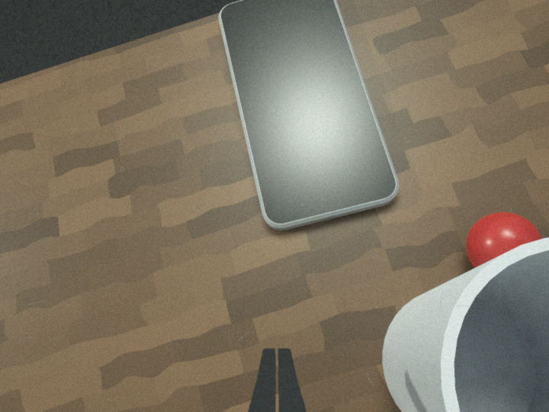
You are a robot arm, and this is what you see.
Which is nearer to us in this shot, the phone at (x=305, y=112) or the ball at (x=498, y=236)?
The ball
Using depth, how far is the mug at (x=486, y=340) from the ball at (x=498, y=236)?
Around 51 millimeters
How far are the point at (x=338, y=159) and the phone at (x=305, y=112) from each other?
Around 34 millimeters
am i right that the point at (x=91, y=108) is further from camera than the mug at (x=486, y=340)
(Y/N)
Y
